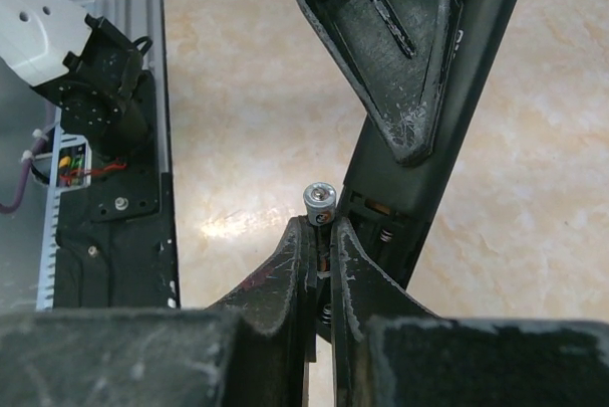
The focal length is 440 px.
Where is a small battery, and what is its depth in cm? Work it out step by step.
Pixel: (318, 196)
Endpoints: (319, 182), (319, 225)
Size in the image = 225 - 182 = 43 px
True size ≈ 1.3 cm
Depth = focal length · true size / size in the image = 440 · 1.3 / 43 = 13.3 cm
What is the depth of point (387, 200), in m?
0.156
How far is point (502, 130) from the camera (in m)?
0.508
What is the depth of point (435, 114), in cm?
14.3
